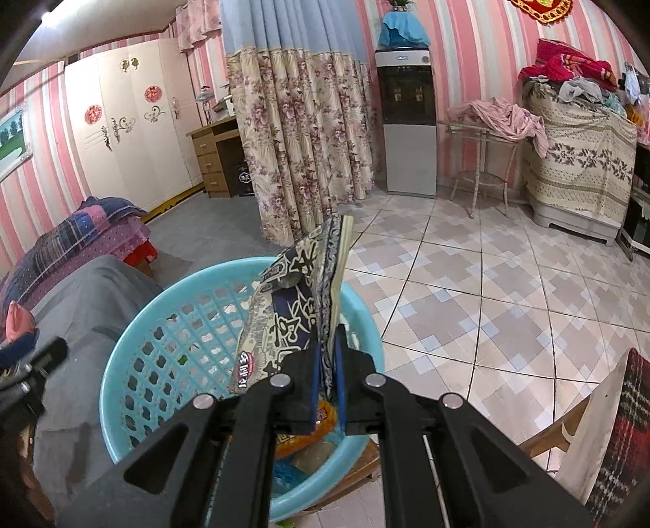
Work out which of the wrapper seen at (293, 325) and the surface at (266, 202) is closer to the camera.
wrapper seen at (293, 325)
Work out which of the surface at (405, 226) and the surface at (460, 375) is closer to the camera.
surface at (460, 375)
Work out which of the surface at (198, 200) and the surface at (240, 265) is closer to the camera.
surface at (240, 265)
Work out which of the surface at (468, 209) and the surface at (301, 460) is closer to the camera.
surface at (301, 460)
